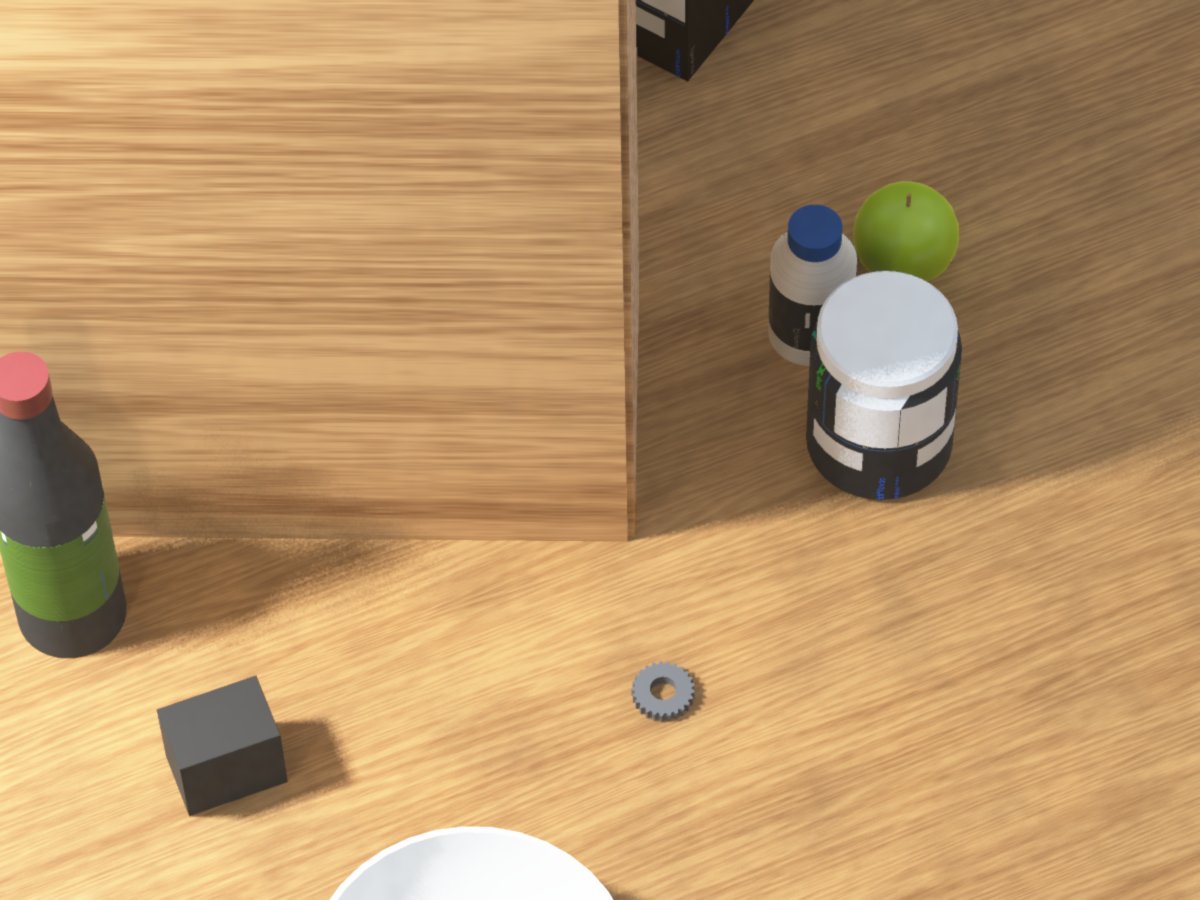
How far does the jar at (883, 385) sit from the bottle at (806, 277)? 0.11 m
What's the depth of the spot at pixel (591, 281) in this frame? 2.19 m
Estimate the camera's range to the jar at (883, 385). 2.32 m
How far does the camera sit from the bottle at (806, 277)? 2.40 m
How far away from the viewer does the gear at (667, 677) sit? 2.35 m
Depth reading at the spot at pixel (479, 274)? 2.19 m
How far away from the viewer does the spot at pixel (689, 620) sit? 2.37 m
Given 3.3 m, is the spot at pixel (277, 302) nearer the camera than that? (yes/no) yes
